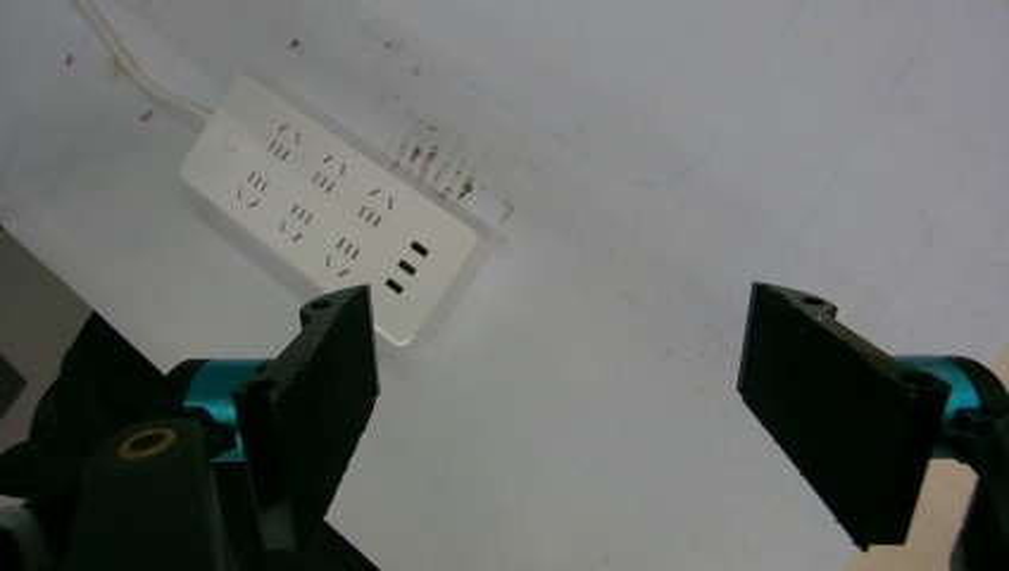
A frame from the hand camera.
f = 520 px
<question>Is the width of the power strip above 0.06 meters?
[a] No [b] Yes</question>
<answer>[b]</answer>
